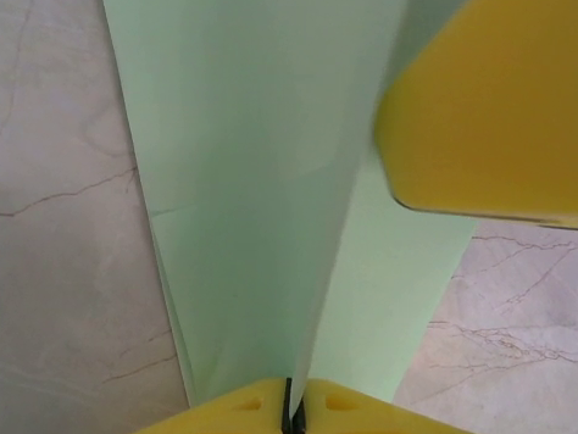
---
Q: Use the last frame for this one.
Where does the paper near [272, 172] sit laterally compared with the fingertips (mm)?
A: 4 millimetres to the left.
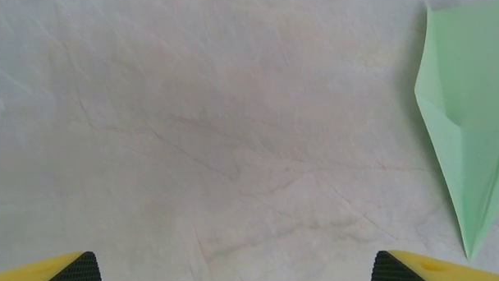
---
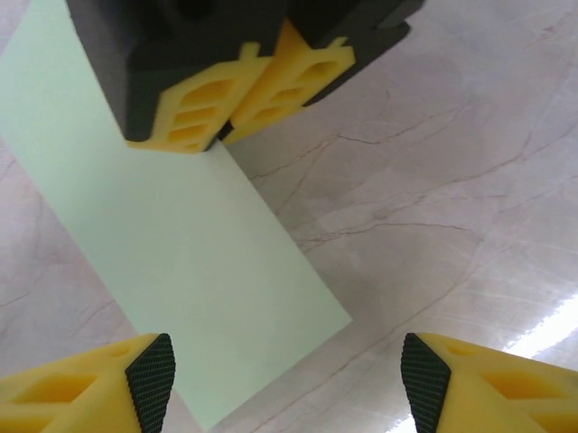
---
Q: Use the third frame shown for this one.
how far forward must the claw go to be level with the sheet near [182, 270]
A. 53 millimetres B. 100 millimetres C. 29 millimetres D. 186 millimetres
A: A
